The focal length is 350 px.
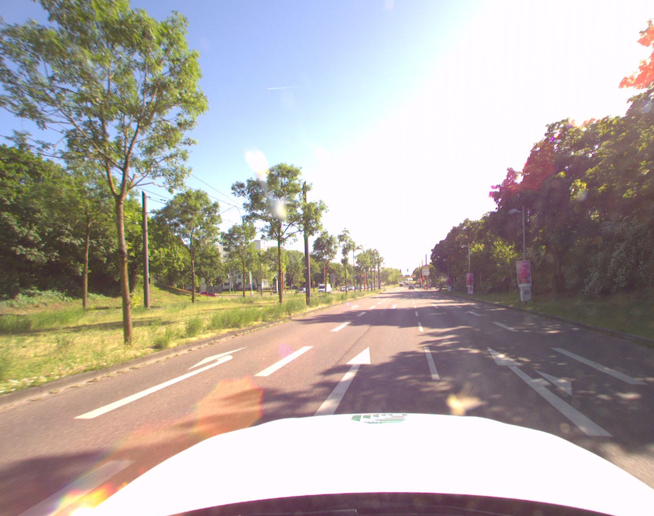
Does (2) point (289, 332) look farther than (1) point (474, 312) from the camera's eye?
No

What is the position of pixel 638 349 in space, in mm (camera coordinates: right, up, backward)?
(6946, -1993, -6696)

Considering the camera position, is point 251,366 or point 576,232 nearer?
point 251,366

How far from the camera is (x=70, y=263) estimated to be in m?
33.9

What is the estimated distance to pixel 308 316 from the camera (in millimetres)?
17294

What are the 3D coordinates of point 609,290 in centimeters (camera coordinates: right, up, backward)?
(1539, -170, -1677)

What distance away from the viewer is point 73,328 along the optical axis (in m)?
14.3

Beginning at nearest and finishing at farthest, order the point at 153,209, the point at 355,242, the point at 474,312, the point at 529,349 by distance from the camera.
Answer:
the point at 529,349 < the point at 474,312 < the point at 153,209 < the point at 355,242

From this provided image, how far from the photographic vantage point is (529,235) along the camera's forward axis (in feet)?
75.7

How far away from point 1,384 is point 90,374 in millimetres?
1095

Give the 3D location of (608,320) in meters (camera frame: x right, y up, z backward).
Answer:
(9.71, -2.10, -10.57)

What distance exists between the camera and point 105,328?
45.4ft

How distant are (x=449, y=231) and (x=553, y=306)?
1599 inches

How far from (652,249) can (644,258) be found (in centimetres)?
67

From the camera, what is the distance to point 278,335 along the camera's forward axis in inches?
435

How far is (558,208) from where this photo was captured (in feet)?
63.2

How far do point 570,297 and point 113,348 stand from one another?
2312 cm

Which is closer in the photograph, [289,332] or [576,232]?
[289,332]

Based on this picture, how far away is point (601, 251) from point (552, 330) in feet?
52.0

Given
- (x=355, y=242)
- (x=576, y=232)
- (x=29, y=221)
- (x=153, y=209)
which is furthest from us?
(x=355, y=242)

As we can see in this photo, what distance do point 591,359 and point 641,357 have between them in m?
1.18

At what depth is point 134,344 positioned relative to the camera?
839 cm

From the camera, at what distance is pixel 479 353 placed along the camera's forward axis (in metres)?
6.95
